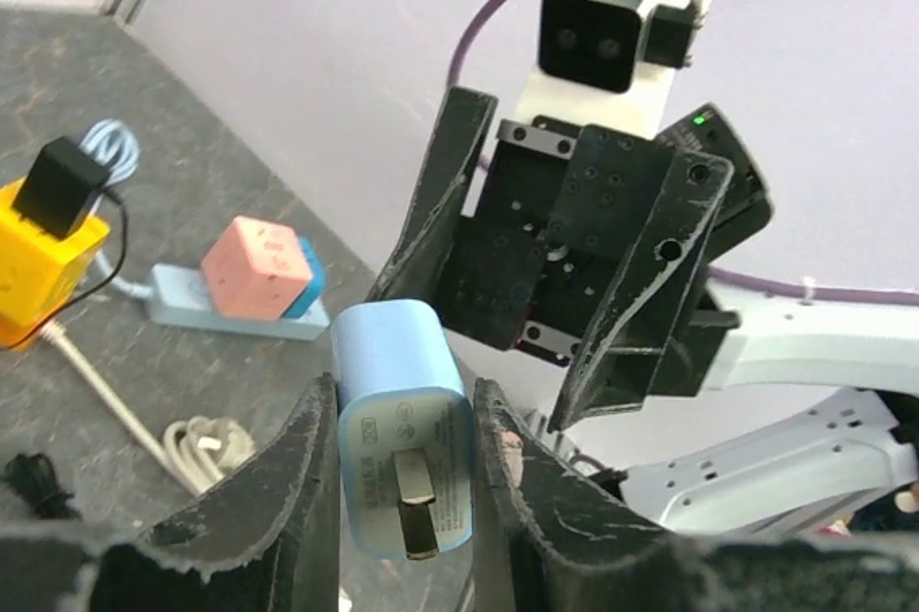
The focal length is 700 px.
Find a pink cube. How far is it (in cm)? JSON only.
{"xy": [258, 272], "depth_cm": 53.9}
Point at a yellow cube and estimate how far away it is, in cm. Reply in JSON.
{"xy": [20, 266], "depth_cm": 40.9}
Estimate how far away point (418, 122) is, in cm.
81.1
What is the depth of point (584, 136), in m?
0.281
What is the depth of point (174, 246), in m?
0.632
